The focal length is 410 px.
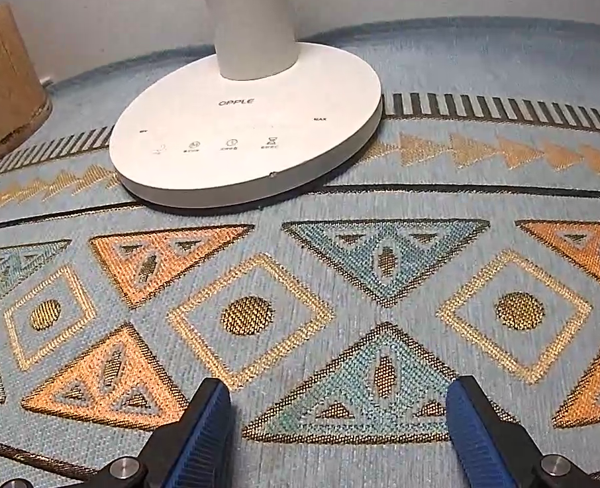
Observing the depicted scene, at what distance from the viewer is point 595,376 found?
0.362 feet

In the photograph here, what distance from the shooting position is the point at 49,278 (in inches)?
6.99

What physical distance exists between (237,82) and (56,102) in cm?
21.3

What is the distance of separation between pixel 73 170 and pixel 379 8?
244 millimetres

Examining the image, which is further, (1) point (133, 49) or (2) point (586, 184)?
(1) point (133, 49)

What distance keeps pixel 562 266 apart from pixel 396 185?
8.3 centimetres

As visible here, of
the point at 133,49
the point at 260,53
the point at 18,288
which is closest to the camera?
the point at 18,288

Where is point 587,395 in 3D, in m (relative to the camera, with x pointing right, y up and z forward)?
(0.098, -0.050, 0.107)

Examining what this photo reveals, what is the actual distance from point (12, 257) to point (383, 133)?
0.221 m

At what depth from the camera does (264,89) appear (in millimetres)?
225

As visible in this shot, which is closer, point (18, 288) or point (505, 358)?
point (505, 358)

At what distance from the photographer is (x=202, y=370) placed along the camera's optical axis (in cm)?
13.6

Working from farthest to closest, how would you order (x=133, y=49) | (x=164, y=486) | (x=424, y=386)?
(x=133, y=49) → (x=424, y=386) → (x=164, y=486)

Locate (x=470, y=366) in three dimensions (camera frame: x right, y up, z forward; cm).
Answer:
(5.7, -4.0, 12.3)

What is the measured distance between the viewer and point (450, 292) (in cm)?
14.3

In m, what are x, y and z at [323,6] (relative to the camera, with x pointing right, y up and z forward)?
(0.014, 0.181, 0.271)

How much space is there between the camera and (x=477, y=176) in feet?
0.595

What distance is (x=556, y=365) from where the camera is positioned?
0.117 meters

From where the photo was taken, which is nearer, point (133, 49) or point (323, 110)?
point (323, 110)

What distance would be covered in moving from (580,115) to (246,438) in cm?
26.5

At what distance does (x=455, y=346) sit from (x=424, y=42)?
24.1 cm

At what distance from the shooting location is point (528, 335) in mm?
126

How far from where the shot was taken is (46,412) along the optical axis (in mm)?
131
